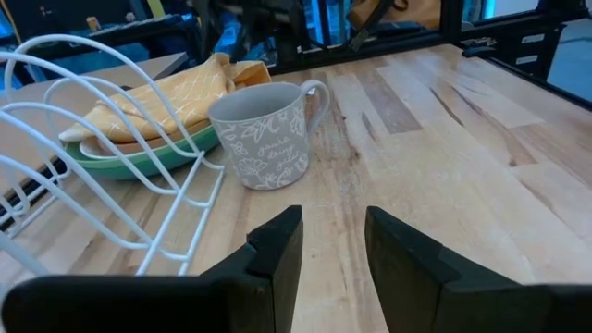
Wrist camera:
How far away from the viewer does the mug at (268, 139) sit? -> 29.5 centimetres
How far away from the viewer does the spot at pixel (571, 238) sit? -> 22.1 centimetres
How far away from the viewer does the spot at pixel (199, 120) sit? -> 40.3 centimetres
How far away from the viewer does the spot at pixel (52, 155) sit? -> 56.2 centimetres
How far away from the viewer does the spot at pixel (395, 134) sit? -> 38.5 centimetres
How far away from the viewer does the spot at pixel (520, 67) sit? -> 68.8 centimetres
